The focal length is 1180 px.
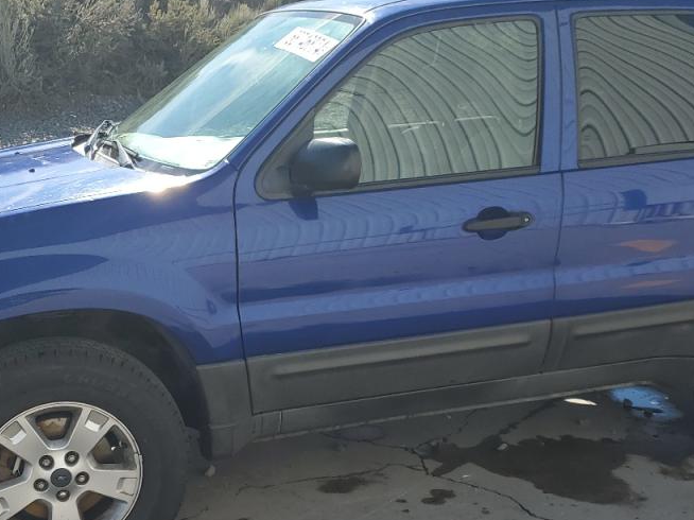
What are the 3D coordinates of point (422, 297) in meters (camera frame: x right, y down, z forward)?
(0.27, 0.14, 4.23)

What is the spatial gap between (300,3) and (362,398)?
1.69m

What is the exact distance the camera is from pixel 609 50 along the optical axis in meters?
4.58

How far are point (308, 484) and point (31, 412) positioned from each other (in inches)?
55.2

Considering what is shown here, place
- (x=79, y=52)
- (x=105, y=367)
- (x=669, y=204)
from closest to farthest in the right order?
(x=105, y=367)
(x=669, y=204)
(x=79, y=52)

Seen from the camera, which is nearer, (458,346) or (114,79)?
(458,346)

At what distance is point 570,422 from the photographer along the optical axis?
18.0ft

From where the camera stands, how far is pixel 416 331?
425 cm

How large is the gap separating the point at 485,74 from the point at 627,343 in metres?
1.20

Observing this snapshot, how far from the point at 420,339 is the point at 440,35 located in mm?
1119

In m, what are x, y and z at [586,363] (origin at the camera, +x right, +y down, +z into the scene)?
(0.94, 0.40, 4.61)

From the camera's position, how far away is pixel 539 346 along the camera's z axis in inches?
176

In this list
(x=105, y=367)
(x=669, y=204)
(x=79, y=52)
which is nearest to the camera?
(x=105, y=367)

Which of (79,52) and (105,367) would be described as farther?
(79,52)

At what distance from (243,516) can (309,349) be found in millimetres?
836

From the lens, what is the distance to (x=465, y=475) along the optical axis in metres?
4.88

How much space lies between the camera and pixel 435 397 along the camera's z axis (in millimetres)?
4402

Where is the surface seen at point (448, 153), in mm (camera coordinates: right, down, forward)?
(366, -384, 4299)

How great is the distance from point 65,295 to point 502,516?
1867 mm

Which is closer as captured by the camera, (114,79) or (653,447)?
(653,447)

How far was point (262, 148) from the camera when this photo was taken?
160 inches

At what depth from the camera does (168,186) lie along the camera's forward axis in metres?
4.00

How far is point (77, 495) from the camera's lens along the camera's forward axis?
392 centimetres
